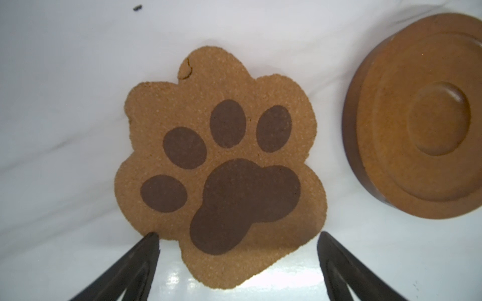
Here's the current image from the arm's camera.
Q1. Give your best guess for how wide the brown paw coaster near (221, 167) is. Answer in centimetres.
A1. 11.8 centimetres

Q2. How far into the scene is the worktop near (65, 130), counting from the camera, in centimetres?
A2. 9.4 centimetres

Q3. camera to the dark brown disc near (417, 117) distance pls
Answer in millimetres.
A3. 99 millimetres

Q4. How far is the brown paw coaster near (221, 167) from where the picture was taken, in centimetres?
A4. 9.5 centimetres

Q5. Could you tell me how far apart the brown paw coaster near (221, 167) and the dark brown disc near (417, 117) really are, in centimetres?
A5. 11.8 centimetres

